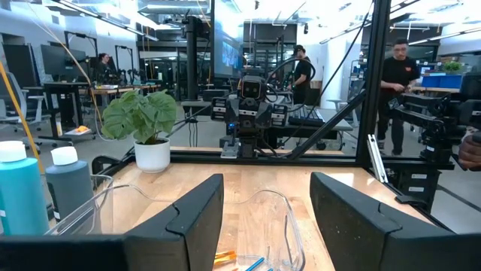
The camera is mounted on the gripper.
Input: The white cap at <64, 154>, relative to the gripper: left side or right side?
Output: Left
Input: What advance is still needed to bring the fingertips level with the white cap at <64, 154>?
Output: 0.199m
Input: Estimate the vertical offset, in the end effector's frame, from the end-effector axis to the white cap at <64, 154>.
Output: 0.076m down
